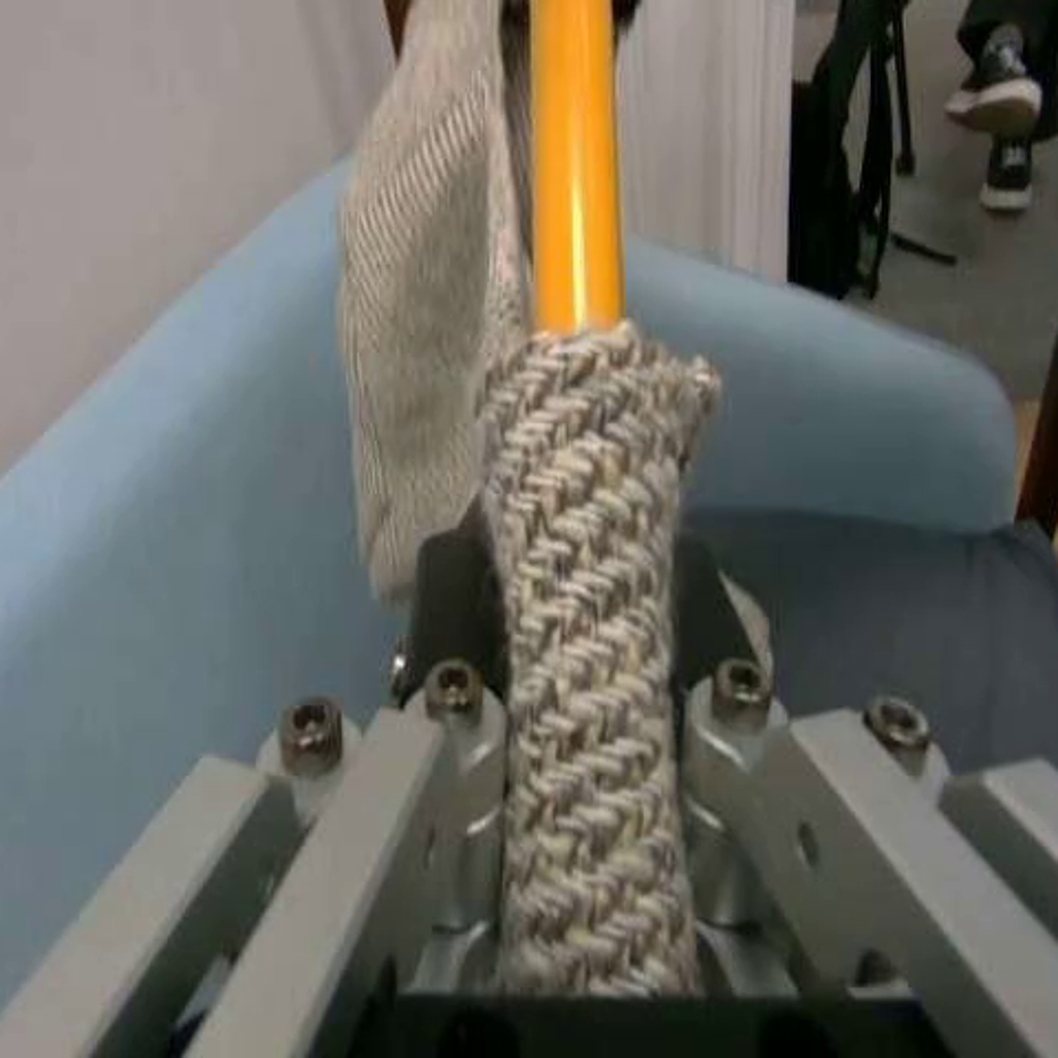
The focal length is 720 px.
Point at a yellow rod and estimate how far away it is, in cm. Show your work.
Pixel: (560, 60)
Opposite edges: (533, 167), (615, 164)
Size in the image = √((615 - 533)² + (167 - 164)²) = 82 px
Actual size ≈ 1.4 cm
Depth = focal length · actual size / size in the image = 720 · 1.4 / 82 = 12.3 cm
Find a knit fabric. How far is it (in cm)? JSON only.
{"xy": [580, 688], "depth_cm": 10.1}
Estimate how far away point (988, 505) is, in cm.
67.0
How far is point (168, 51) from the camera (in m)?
0.67
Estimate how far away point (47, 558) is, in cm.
46.9
